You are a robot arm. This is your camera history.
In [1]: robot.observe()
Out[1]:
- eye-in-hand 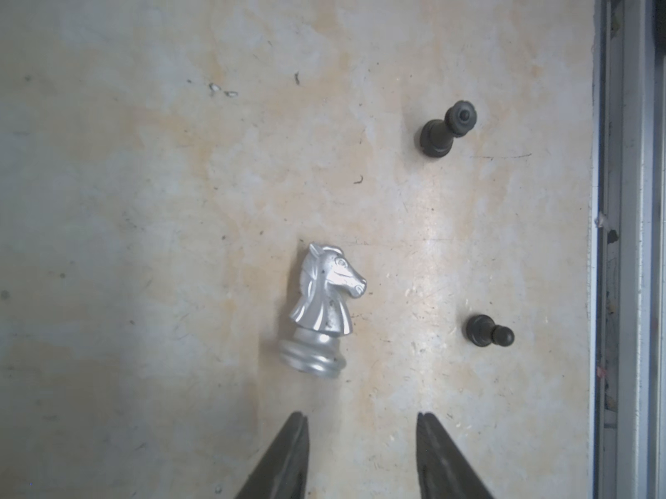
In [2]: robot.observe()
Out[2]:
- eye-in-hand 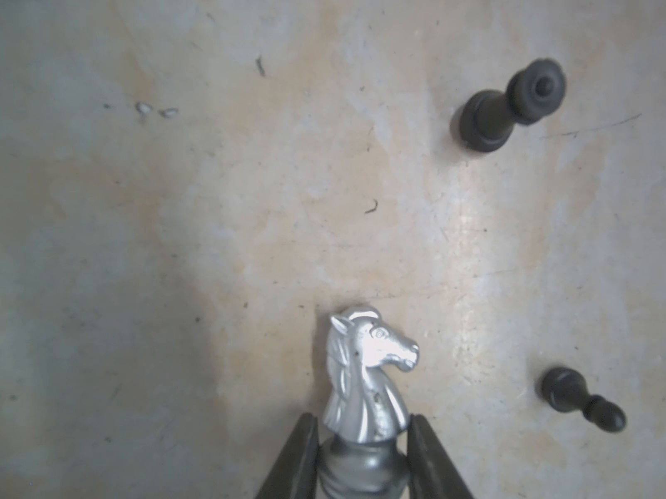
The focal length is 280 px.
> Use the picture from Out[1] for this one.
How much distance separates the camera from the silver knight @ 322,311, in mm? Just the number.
113
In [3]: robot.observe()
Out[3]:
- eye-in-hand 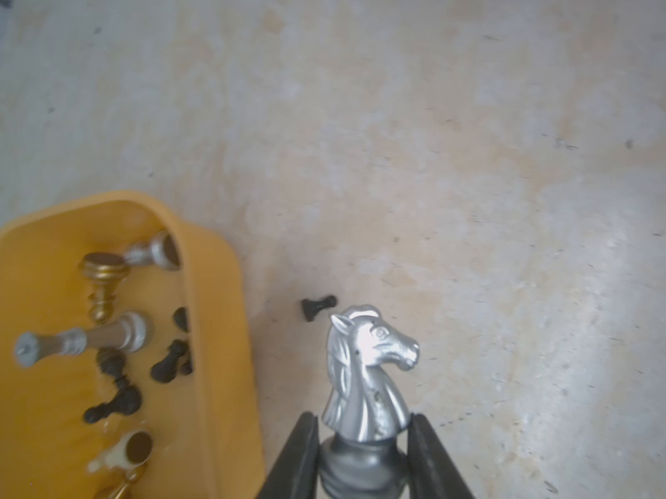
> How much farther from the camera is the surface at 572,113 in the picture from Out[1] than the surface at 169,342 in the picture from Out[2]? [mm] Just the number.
58
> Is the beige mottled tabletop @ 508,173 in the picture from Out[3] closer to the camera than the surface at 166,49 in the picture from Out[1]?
No
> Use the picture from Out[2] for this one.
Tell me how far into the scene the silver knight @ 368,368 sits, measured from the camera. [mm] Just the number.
80
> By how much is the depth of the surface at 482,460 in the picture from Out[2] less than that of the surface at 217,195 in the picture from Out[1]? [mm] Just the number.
28
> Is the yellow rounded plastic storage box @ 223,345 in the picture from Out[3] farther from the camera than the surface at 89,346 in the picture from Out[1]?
Yes
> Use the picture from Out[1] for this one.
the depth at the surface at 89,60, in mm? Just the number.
124
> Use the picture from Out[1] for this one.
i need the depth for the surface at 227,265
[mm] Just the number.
127
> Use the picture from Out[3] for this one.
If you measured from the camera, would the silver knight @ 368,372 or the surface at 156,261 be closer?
silver knight @ 368,372
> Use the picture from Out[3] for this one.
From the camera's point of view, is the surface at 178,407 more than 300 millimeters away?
No
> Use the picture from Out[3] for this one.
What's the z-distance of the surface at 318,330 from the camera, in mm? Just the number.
194
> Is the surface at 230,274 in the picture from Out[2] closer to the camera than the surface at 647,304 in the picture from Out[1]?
Yes
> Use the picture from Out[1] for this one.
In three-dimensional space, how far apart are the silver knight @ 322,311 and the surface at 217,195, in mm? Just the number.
67
